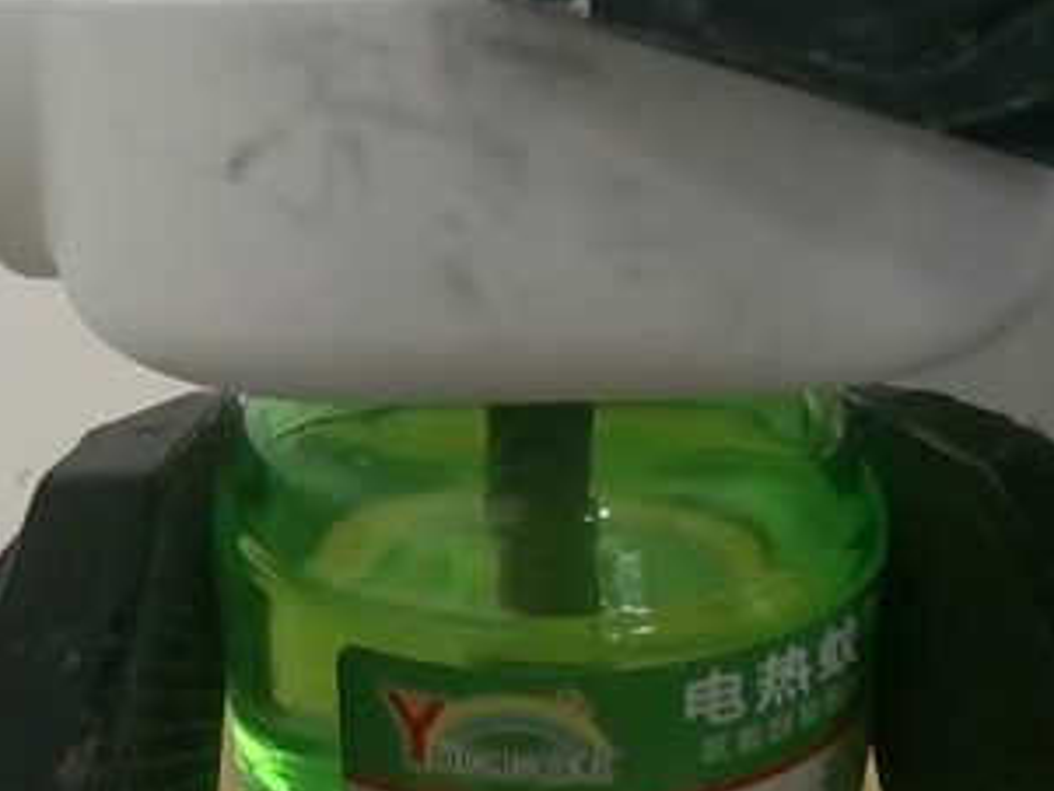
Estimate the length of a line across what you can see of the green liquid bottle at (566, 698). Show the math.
Physical span: about 3.6 cm
Opposite edges: (230, 701), (867, 697)
Span in pixels = sqrt((867 - 230)^2 + (701 - 697)^2) = 637 px
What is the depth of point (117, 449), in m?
0.083
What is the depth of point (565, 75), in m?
0.057
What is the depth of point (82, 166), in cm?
6.1
